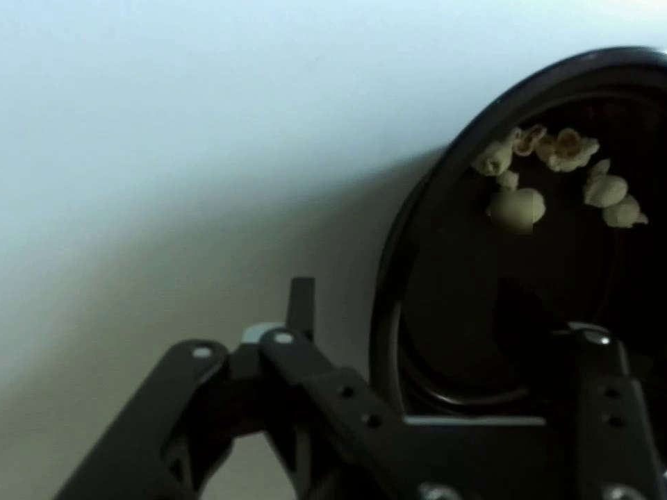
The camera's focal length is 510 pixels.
How far does the camera sit from the surface at <83, 115> in millimetres? Tell me briefly.
The surface at <83, 115> sits 161 millimetres from the camera.
Is the surface at <494, 437> out past 40 millimetres from the camera?
yes
Work out how far the surface at <661, 39> is from the camera's viewpoint. I need it in millimetres. Answer in a sentence.
The camera sees the surface at <661, 39> at a depth of 231 millimetres.
Taking 51 millimetres as the threshold, is the surface at <518, 435> beyond it from the camera?
yes
Tell me the distance from the viewpoint to the surface at <88, 269>. I need it in millimetres. Answer in a sentence.
The surface at <88, 269> appears at a camera distance of 173 millimetres.
Estimate how far from the lens the surface at <187, 177> is. I need it in millimetres. Answer in a sentence.
Judging by eye, the surface at <187, 177> is 176 millimetres from the camera.
